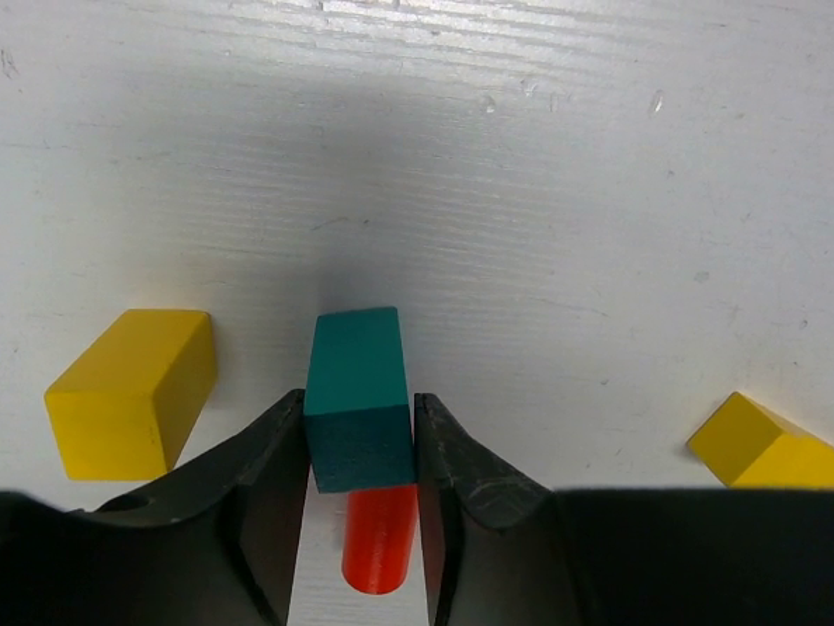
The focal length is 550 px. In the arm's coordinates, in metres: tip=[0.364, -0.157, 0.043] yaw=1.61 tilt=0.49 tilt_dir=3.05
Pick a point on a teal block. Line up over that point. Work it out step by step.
Teal block: pixel (355, 399)
Going straight down, the gripper lands at: (361, 404)
Gap right in the image: about -0.002 m
Gap up in the image: about 0.011 m
Image right, in the arm's axes = (cos(yaw), sin(yaw)) = (cos(1.61), sin(1.61)) = (-0.039, 0.999)
Image up, in the arm's axes = (-sin(yaw), cos(yaw)) = (-0.999, -0.039)
Move = gap right * image right + gap up * image up = -0.002 * (-0.039, 0.999) + 0.011 * (-0.999, -0.039) = (-0.011, -0.002) m
Goal = tip + move = (0.364, -0.157) + (-0.011, -0.002) = (0.353, -0.159) m
Length of the move = sqrt((-0.011)^2 + (-0.002)^2) = 0.011 m
Lined up already (within 0.02 m)? 0.011 < 0.02, so yes
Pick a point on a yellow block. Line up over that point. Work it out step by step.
Yellow block: pixel (125, 406)
Going straight down, the gripper lands at: (361, 404)
Gap right in the image: about -0.054 m
Gap up in the image: about 0.013 m
Image right, in the arm's axes = (cos(yaw), sin(yaw)) = (cos(1.61), sin(1.61)) = (-0.039, 0.999)
Image up, in the arm's axes = (-sin(yaw), cos(yaw)) = (-0.999, -0.039)
Move = gap right * image right + gap up * image up = -0.054 * (-0.039, 0.999) + 0.013 * (-0.999, -0.039) = (-0.011, -0.054) m
Goal = tip + move = (0.364, -0.157) + (-0.011, -0.054) = (0.353, -0.211) m
Length of the move = sqrt((-0.011)^2 + (-0.054)^2) = 0.055 m
Lined up already (within 0.02 m)? 0.055 >= 0.02, so no
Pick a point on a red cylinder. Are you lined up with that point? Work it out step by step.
Red cylinder: pixel (381, 525)
Going straight down, the gripper lands at: (361, 404)
Gap right in the image: about 0.006 m
Gap up in the image: about -0.050 m
Image right, in the arm's axes = (cos(yaw), sin(yaw)) = (cos(1.61), sin(1.61)) = (-0.039, 0.999)
Image up, in the arm's axes = (-sin(yaw), cos(yaw)) = (-0.999, -0.039)
Move = gap right * image right + gap up * image up = 0.006 * (-0.039, 0.999) + (-0.050) * (-0.999, -0.039) = (0.050, 0.008) m
Goal = tip + move = (0.364, -0.157) + (0.050, 0.008) = (0.414, -0.149) m
Length of the move = sqrt(0.050^2 + 0.008^2) = 0.051 m
Lined up (within 0.02 m)? 0.051 >= 0.02, so no
